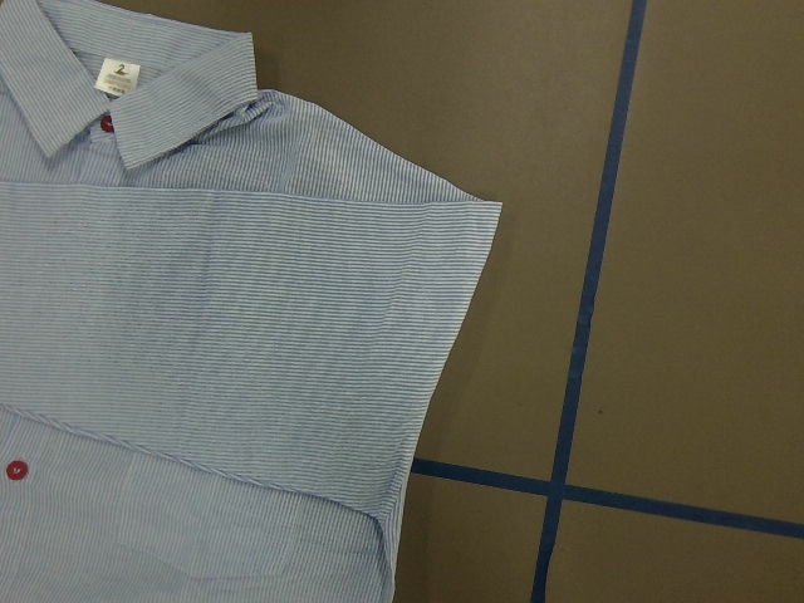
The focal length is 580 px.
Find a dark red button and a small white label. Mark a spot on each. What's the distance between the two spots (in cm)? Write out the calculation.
Dark red button: pixel (18, 467), depth ≈ 37.6 cm
Small white label: pixel (118, 76), depth ≈ 39.8 cm
Offset across the image ≈ 26.9 cm
Depth offset = 39.8 - 37.6 = 2.2 cm
Distance = sqrt(offset across the image^2 + depth offset^2) = sqrt(26.9^2 + 2.2^2) = 27.0 cm
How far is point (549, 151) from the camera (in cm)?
40.5
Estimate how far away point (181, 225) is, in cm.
39.2
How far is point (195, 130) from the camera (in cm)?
39.1
